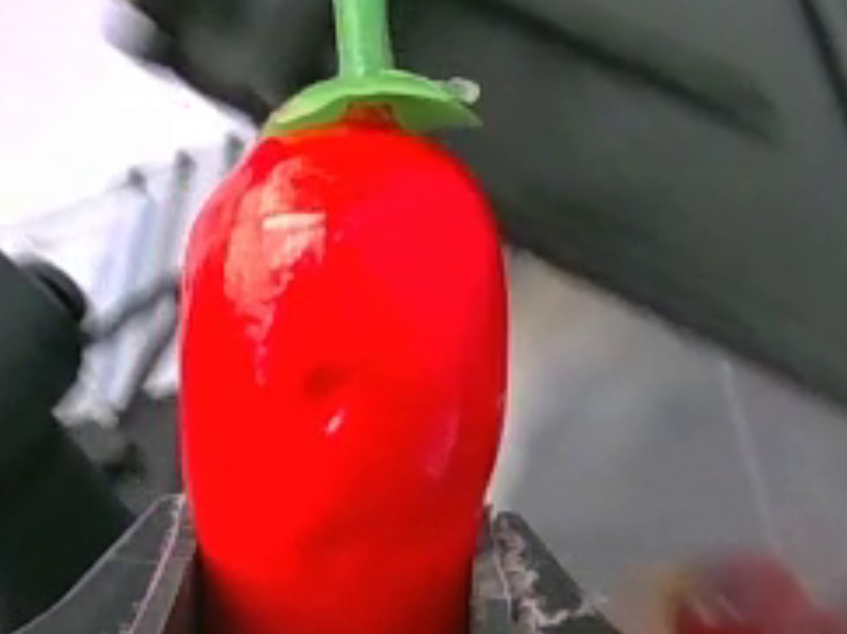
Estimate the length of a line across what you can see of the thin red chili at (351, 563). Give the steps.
Real size ≈ 2.4 cm
Edge pixels: (201, 563), (470, 563)
Apparent size = 470 − 201 = 269 px
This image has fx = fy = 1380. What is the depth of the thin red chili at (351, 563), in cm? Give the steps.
Depth = focal length × real size ÷ apparent size = 1380 × 2.4 ÷ 269 = 12.3 cm
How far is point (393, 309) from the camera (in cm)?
11.4
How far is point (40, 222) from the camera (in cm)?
74.7
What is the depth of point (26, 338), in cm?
41.2
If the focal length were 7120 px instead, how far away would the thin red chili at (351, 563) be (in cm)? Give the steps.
Depth = focal length × real size ÷ apparent size = 7120 × 2.4 ÷ 269 = 63.5 cm
